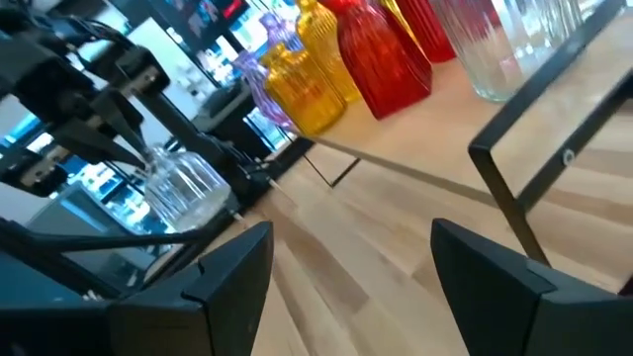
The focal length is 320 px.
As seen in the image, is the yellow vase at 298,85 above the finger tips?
yes
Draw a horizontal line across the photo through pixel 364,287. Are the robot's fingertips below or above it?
above
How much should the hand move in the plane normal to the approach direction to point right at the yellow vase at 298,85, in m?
left 0.036 metres, then up 0.030 metres
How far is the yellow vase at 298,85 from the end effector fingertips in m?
0.246 metres
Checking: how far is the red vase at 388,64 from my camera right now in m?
0.252 metres
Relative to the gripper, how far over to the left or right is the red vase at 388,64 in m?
right 0.041 metres
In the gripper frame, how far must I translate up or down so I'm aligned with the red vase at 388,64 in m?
up 0.052 metres
